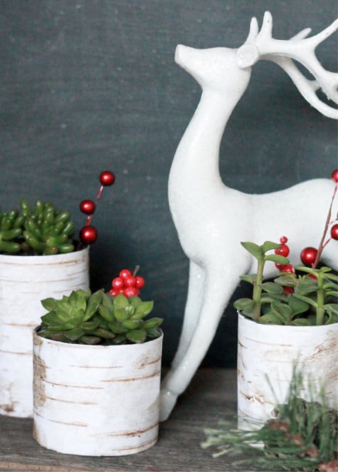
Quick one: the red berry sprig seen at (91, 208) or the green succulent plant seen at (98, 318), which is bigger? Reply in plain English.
The green succulent plant is bigger.
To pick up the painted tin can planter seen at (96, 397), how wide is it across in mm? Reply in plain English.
About 82mm.
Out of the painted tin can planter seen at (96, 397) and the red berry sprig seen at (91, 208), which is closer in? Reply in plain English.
the painted tin can planter
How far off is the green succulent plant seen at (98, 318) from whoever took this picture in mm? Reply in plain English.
Approximately 777mm.
